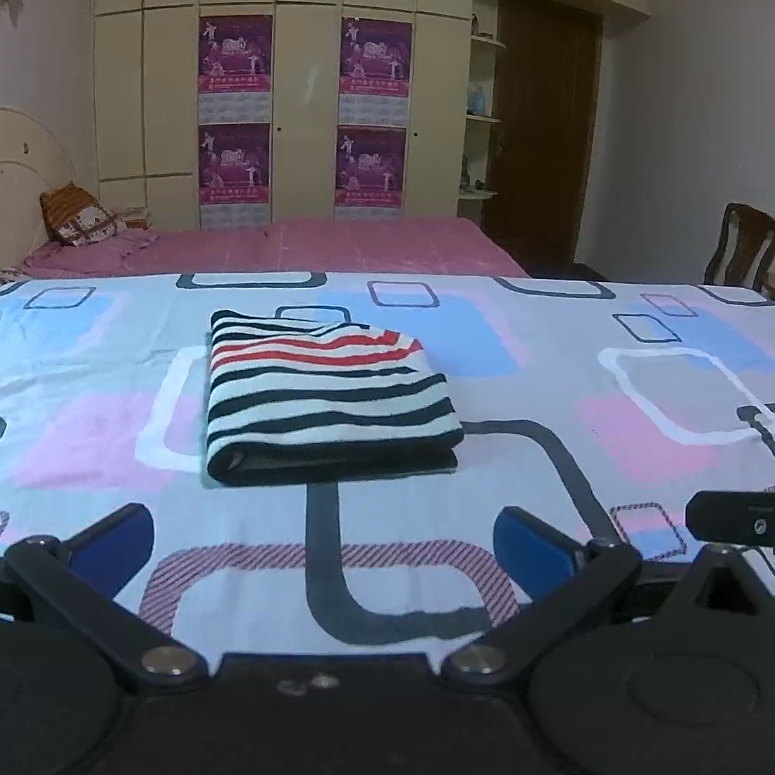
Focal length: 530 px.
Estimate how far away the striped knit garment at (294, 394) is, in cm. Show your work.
Physical size ≈ 20.8 cm
Edge pixels: (206, 399), (448, 388)
Size in the image = √((448 − 206)² + (399 − 388)²) = 242 px
Distance = focal length × physical size / size in the image = 530 × 20.8 / 242 = 45.6 cm
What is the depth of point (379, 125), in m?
2.63
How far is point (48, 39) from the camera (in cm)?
166.1
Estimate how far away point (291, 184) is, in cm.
274.0
